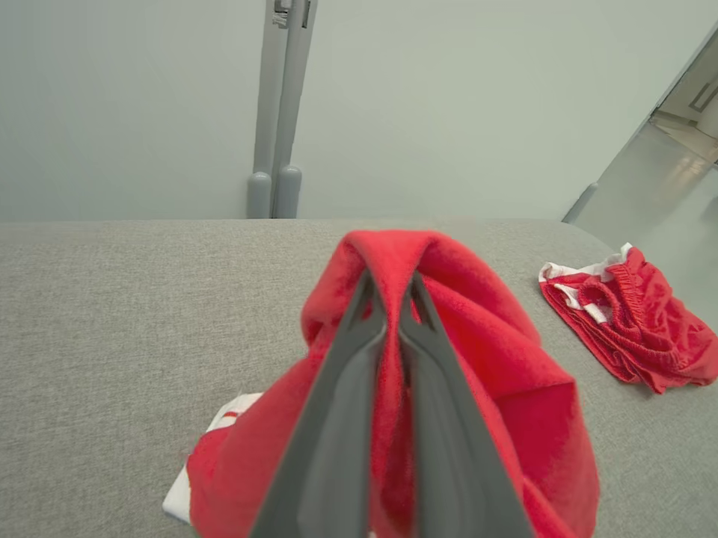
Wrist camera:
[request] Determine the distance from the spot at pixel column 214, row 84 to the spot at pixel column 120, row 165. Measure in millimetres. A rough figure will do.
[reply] Approximately 178mm.
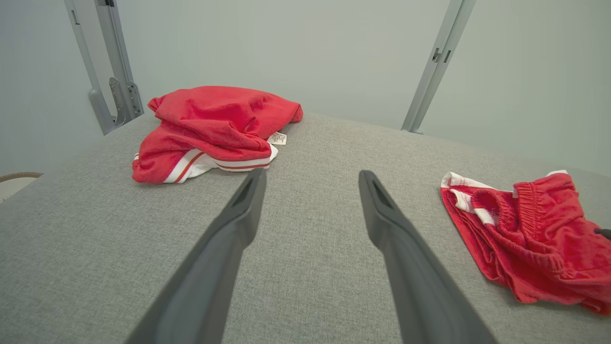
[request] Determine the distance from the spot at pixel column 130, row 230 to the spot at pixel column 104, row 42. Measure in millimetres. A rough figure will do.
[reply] Approximately 794mm.
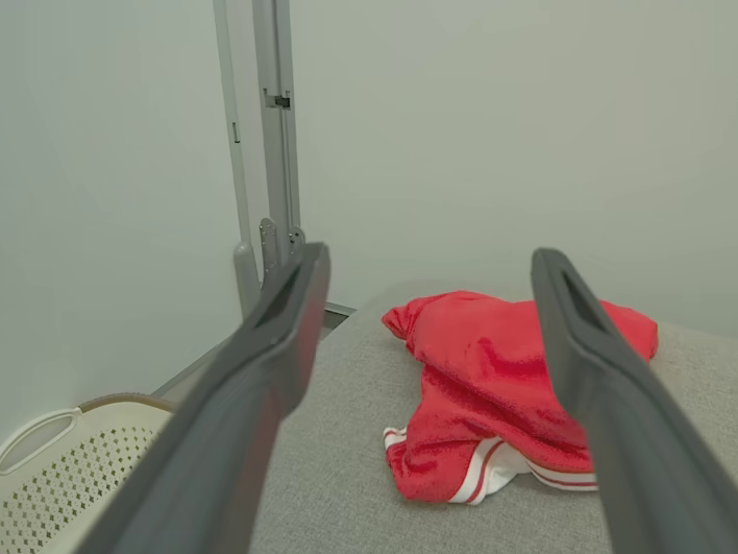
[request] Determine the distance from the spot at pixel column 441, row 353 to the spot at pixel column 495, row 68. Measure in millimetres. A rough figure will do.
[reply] Approximately 525mm.
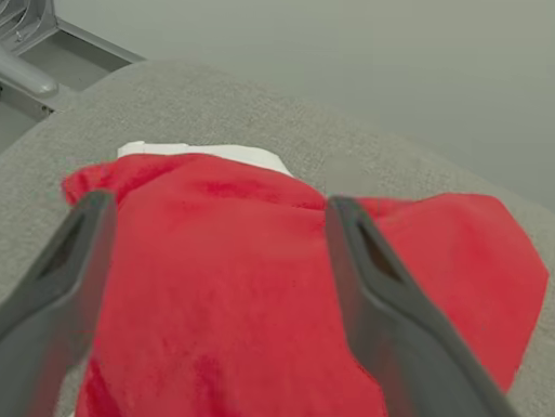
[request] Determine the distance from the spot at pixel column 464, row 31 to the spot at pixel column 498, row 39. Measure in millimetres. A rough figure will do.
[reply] Approximately 32mm.
